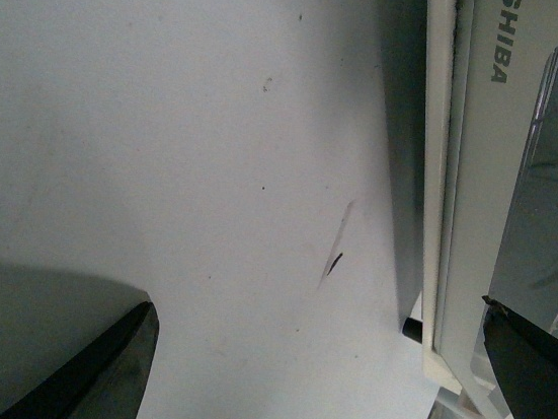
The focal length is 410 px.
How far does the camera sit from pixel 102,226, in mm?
Somewhere near 83 mm.
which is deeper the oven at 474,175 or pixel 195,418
The oven at 474,175.
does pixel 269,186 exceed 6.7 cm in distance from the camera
yes
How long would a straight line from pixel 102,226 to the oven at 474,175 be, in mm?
Straight line: 144 mm.
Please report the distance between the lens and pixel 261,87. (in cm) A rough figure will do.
That's 11 cm.
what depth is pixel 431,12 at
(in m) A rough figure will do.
That's 0.13 m.
